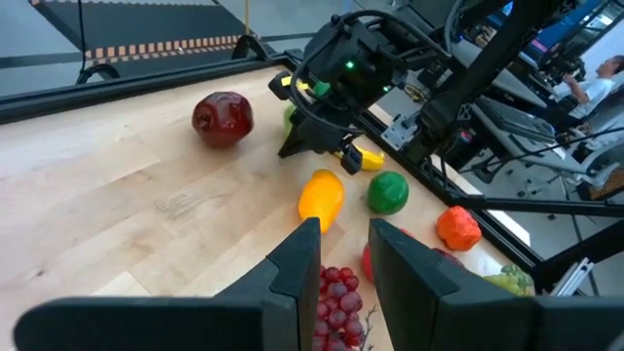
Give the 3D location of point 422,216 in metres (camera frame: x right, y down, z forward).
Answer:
(0.206, 0.073, 0.600)

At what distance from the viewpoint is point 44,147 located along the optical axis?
32.8 cm

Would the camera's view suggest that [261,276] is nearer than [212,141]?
Yes

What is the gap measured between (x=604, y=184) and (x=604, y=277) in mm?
934

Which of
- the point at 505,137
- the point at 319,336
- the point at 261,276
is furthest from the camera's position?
the point at 505,137

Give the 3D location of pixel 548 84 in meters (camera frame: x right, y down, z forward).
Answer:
(2.363, -0.953, 3.156)

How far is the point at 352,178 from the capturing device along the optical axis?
56.7cm

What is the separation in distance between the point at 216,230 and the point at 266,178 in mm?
120

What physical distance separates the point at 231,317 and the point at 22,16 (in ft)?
7.462

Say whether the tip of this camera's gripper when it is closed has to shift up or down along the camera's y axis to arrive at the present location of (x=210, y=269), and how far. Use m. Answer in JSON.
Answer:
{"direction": "down", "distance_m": 0.077}

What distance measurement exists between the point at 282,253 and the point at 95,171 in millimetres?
350

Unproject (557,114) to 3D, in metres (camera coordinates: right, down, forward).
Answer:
(2.655, -0.701, 3.418)

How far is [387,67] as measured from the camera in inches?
14.80

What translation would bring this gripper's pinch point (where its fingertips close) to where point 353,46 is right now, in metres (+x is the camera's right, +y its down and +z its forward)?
(0.033, -0.164, 0.237)

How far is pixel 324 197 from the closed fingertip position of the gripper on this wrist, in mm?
315

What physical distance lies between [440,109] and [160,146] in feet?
1.634

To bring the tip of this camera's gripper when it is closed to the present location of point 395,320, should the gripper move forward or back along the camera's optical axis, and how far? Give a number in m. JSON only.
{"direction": "back", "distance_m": 0.029}

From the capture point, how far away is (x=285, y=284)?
6.2 centimetres

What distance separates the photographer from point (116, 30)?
1.823 meters

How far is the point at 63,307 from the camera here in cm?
3.5

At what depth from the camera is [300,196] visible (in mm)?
472

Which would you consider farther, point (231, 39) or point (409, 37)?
point (231, 39)

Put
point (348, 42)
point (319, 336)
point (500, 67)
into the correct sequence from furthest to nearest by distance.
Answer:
point (500, 67), point (348, 42), point (319, 336)

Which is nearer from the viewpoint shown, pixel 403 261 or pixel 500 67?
pixel 403 261

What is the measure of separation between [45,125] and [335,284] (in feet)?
1.200

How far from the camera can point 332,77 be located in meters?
0.356

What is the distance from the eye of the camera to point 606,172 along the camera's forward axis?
3.052m
